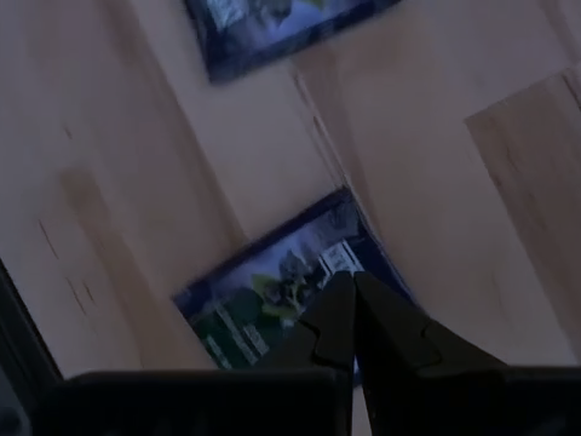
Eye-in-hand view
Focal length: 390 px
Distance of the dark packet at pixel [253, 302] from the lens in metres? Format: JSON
{"estimate_m": 0.149}
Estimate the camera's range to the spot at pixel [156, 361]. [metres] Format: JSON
{"estimate_m": 0.160}
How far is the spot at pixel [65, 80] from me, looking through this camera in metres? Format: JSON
{"estimate_m": 0.158}
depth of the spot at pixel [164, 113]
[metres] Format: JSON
{"estimate_m": 0.152}
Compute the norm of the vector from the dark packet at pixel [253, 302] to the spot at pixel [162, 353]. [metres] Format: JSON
{"estimate_m": 0.044}
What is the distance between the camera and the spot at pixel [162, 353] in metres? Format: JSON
{"estimate_m": 0.159}
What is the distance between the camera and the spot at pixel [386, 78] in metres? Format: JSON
{"estimate_m": 0.138}
